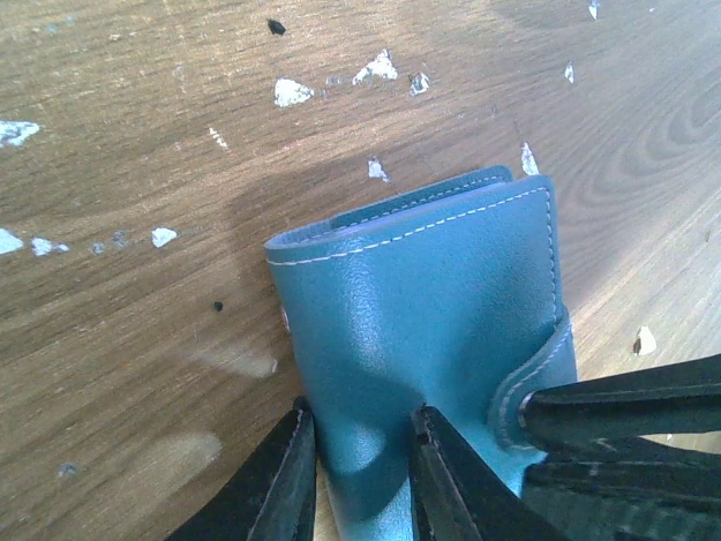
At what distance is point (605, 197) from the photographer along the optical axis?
16.5cm

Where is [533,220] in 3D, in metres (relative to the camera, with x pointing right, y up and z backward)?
(0.041, 0.012, -0.108)

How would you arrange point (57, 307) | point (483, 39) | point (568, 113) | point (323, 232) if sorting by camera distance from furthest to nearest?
point (568, 113), point (483, 39), point (323, 232), point (57, 307)

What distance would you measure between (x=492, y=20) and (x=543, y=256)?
2.65 inches

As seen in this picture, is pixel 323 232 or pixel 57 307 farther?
pixel 323 232

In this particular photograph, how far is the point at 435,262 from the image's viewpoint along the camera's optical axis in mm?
90

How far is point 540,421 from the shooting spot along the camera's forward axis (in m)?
0.096

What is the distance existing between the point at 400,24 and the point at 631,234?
0.426ft

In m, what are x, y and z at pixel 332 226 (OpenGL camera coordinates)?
(-0.006, 0.009, -0.096)

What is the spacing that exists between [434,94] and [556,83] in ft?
0.178

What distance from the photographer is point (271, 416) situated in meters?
0.095

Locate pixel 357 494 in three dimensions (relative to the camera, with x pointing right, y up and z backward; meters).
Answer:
(-0.001, -0.045, -0.090)

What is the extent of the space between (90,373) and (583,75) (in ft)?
0.540

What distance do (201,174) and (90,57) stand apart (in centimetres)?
2.5

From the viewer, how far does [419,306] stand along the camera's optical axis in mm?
89

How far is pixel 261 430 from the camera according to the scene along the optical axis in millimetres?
94

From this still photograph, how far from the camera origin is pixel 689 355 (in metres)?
0.224

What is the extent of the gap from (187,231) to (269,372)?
0.033 meters

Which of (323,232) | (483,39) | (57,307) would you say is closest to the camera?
(57,307)

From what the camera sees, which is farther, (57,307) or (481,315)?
(481,315)

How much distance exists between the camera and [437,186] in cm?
11.2

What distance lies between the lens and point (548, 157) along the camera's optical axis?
144mm
